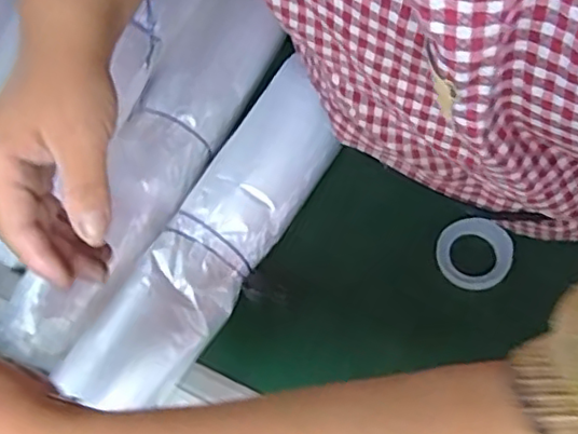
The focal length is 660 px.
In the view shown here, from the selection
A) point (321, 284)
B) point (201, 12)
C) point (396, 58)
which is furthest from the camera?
point (201, 12)

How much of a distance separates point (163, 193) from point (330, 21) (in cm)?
23.2

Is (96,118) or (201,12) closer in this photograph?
(96,118)

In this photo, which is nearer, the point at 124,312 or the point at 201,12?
the point at 124,312

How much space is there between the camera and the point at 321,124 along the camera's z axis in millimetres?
527

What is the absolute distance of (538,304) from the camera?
550mm

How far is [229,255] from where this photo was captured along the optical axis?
483 mm

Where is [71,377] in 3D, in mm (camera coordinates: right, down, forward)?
(-142, 104, 442)

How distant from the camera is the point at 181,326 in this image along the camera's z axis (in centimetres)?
45.7

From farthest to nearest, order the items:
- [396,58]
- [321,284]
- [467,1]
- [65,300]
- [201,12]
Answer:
[201,12]
[321,284]
[65,300]
[396,58]
[467,1]

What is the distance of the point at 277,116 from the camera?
1.716 feet

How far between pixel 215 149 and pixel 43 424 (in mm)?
335

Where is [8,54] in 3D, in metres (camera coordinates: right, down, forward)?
(-0.221, -0.128, 0.526)

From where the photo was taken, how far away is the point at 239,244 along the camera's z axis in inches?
19.17

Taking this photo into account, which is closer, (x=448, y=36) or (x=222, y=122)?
(x=448, y=36)

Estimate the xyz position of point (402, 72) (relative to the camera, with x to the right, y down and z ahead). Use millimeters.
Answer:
(57, -72, 325)

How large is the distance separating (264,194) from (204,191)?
4.6 cm

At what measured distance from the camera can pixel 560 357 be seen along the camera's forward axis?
0.727 feet

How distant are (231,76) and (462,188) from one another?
231 mm

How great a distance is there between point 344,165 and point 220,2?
195mm

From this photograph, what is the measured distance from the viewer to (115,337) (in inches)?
17.71

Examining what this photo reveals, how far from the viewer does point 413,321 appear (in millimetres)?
482
